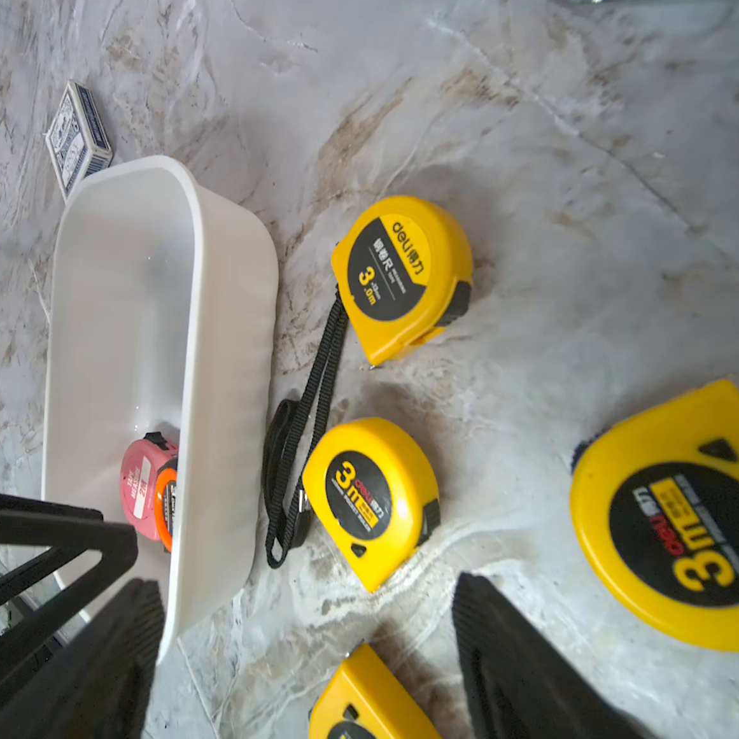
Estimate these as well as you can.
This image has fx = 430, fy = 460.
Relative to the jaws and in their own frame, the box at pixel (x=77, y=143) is 20.6 centimetres left, 7.4 centimetres up and 35.0 centimetres forward.
